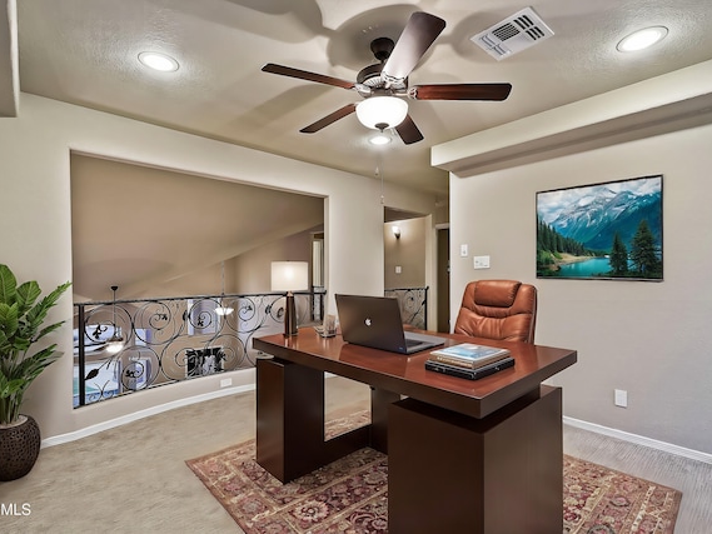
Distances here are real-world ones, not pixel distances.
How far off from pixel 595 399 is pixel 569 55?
7.85 ft

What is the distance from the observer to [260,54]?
6.86 ft

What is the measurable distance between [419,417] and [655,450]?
7.35ft

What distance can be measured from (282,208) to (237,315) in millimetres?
2597

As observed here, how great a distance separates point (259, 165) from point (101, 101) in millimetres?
1395

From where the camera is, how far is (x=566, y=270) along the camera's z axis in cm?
307

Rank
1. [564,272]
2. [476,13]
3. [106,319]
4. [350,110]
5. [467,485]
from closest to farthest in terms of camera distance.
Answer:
[467,485] → [476,13] → [350,110] → [564,272] → [106,319]

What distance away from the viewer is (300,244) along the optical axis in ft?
24.3

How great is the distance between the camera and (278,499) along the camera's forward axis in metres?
1.97

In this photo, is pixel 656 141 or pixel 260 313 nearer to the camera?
pixel 656 141

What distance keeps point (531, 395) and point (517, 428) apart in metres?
0.24

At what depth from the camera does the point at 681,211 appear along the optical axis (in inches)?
101

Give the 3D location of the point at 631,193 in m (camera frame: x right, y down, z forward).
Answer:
(1.93, -0.52, 2.75)

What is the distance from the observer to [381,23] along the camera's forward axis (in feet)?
6.05

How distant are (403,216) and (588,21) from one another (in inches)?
196

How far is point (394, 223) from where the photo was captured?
23.3ft

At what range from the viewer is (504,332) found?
7.31ft

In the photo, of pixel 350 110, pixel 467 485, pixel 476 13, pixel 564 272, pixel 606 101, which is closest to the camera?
pixel 467 485

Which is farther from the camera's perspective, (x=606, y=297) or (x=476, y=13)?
(x=606, y=297)

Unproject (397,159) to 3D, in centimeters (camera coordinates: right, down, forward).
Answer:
(44, -116, 411)

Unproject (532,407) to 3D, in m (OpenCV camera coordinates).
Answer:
(0.68, 0.54, 1.49)

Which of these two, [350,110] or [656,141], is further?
[656,141]

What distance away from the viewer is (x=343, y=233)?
452cm
